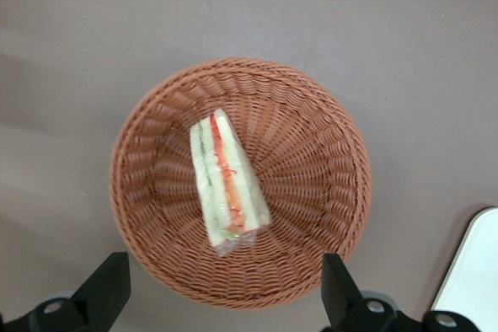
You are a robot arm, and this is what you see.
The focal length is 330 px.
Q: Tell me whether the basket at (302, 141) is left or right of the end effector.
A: Right!
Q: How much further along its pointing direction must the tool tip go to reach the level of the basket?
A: That'd be 238 mm.
